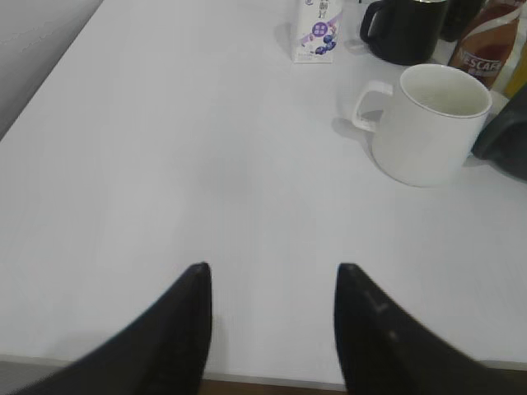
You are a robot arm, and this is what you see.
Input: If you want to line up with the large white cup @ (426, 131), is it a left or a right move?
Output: right
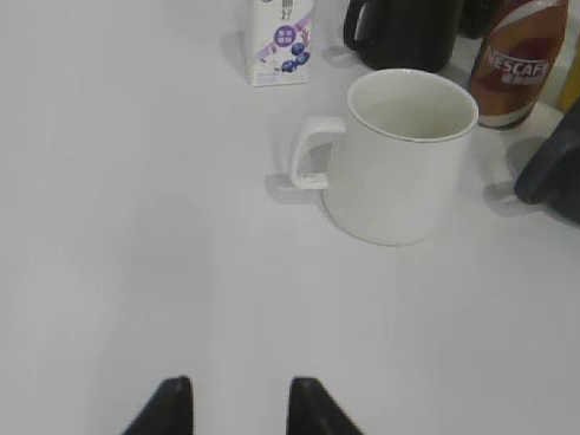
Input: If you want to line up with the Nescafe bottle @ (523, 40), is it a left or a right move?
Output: right
